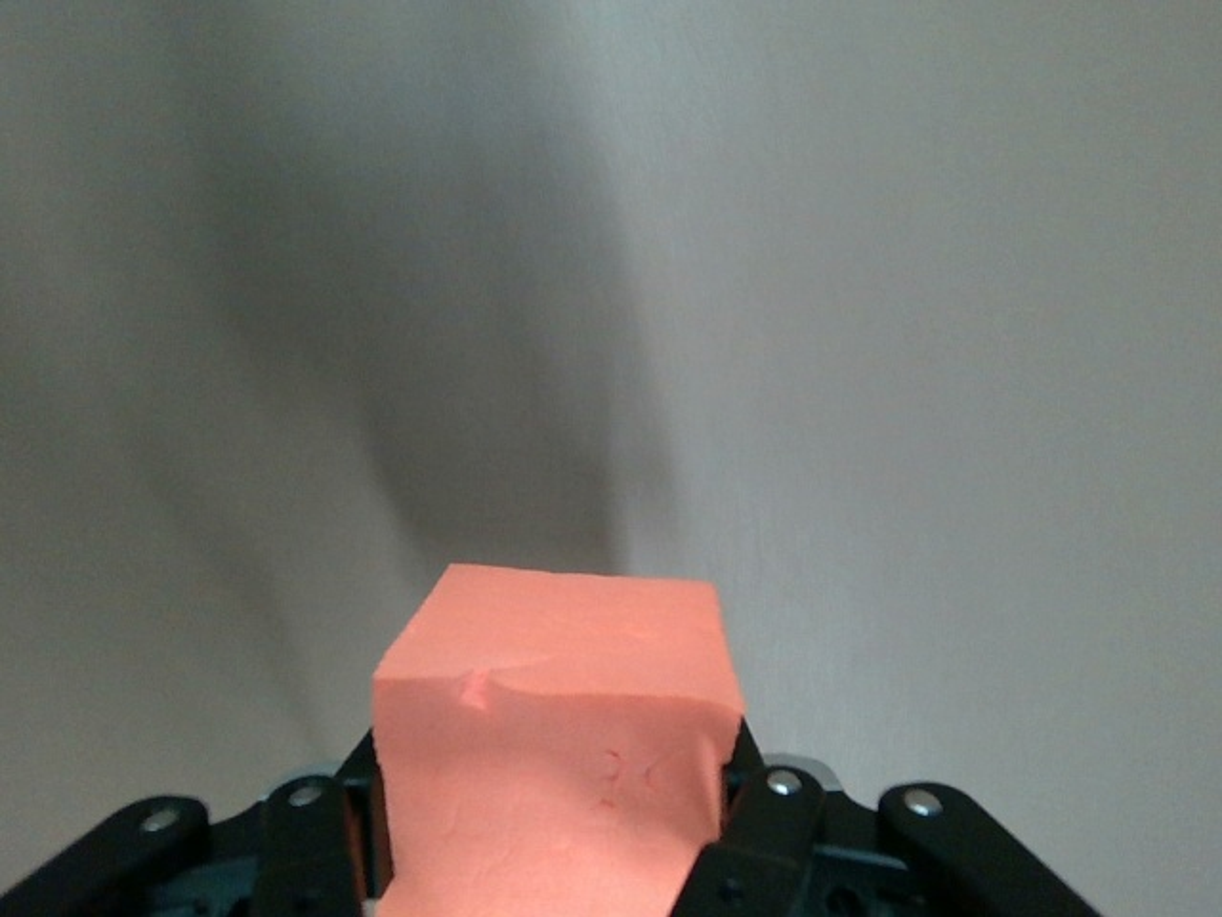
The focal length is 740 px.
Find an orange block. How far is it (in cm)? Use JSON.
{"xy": [558, 711], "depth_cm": 12.4}
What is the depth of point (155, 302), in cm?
24.2
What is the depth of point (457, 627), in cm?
14.7
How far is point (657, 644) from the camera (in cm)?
14.6
